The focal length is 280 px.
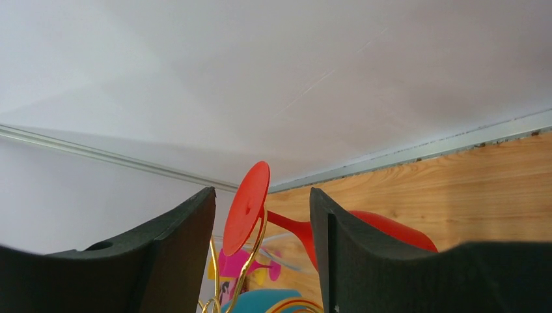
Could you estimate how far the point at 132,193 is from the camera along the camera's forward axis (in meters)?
0.990

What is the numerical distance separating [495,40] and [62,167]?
3.689ft

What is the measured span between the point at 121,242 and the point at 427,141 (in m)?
0.503

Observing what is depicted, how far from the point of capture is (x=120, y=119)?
2.113 ft

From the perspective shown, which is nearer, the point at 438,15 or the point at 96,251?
the point at 96,251

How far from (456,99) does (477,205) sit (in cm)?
14.4

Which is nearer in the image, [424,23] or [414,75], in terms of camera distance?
[424,23]

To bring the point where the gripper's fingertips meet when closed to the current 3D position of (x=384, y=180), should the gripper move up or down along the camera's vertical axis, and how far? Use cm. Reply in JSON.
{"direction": "down", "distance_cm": 2.9}

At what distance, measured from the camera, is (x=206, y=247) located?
12.4 centimetres

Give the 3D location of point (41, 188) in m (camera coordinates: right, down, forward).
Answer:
(-0.736, 0.107, 0.877)

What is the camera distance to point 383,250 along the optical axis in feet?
0.217

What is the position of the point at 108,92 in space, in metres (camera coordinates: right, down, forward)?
(-0.310, -0.117, 0.521)

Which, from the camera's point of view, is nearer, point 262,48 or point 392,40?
point 392,40

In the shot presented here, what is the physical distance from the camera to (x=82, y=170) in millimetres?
936

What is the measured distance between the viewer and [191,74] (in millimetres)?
413

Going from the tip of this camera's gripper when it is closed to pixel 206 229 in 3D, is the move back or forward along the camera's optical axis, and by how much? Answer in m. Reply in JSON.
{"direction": "back", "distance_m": 0.025}

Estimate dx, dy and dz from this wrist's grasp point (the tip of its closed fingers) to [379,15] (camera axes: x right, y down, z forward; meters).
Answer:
(0.104, -0.148, 0.108)

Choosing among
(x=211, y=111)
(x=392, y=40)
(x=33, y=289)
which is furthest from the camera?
(x=211, y=111)

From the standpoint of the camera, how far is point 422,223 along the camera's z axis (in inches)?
17.15

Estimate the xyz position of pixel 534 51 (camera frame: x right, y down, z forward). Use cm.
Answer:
(24.8, -9.8, 26.4)

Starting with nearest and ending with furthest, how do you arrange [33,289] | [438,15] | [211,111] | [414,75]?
[33,289] < [438,15] < [414,75] < [211,111]

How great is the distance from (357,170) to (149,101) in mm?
454

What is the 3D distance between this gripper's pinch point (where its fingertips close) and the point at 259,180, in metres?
0.057

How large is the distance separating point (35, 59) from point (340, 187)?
24.47 inches

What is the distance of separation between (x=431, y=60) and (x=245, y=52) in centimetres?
21.1

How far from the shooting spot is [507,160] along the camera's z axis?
0.353m

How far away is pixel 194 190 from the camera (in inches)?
42.82
